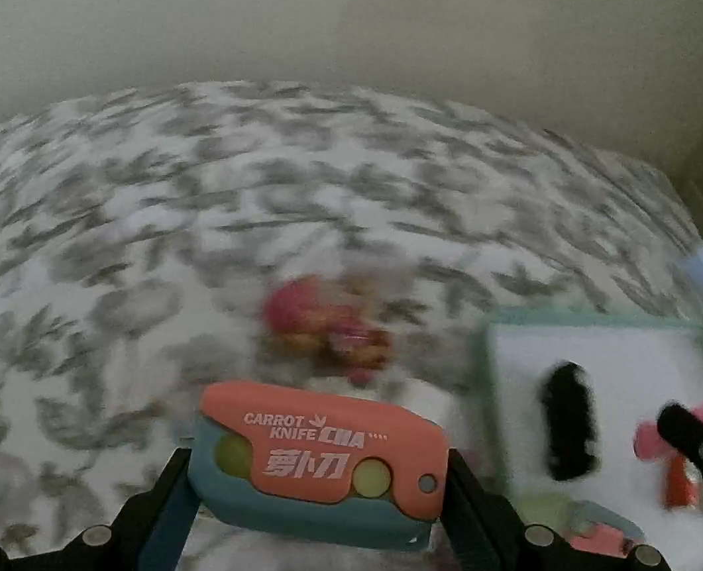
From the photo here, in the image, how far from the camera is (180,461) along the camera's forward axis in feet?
0.31

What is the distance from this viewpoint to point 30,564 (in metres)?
0.05

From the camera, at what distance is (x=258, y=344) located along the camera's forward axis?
247 millimetres

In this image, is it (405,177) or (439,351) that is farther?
(405,177)

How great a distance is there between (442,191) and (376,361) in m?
0.18

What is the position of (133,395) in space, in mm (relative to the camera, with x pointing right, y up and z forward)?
(-133, -64, 216)

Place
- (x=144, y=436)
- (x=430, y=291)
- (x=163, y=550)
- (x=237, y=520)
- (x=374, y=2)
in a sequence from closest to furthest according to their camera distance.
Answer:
(x=163, y=550), (x=237, y=520), (x=144, y=436), (x=430, y=291), (x=374, y=2)

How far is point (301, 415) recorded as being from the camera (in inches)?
3.86

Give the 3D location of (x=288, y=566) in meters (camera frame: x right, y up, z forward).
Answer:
(-0.030, -0.145, 0.173)

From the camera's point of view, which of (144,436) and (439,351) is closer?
(144,436)

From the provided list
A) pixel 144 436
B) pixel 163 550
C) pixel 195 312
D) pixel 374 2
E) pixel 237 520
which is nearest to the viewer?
pixel 163 550

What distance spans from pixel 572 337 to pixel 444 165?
0.641 feet

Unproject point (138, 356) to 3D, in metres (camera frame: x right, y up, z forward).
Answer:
(-0.135, -0.042, 0.231)

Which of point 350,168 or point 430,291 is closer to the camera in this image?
point 430,291

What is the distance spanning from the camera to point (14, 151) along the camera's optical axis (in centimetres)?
35.7

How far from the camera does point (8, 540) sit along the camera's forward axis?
0.473 feet

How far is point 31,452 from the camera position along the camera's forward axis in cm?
18.2

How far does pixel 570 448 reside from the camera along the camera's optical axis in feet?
0.67

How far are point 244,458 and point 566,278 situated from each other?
1.013 ft

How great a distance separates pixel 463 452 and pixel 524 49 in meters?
0.49

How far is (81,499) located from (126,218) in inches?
8.31

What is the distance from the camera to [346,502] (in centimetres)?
9.3

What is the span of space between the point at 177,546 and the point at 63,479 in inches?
6.68
